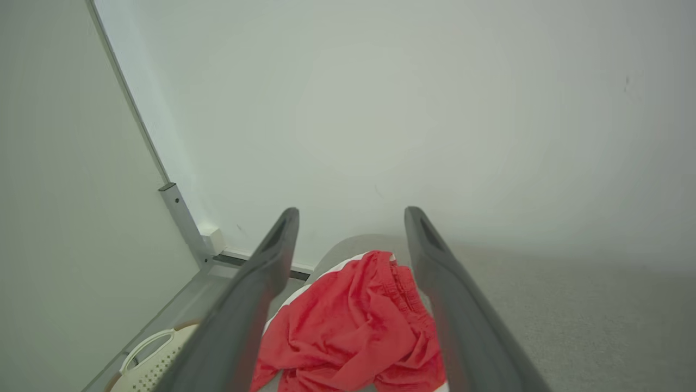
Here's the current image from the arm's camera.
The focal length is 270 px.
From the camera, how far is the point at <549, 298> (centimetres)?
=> 33.9
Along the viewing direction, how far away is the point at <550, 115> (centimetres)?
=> 44.1
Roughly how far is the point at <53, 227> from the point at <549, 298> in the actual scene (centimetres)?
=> 90.3
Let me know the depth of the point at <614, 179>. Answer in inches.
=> 17.6
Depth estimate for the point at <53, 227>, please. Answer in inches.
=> 20.5
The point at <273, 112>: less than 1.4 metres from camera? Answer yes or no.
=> Yes.
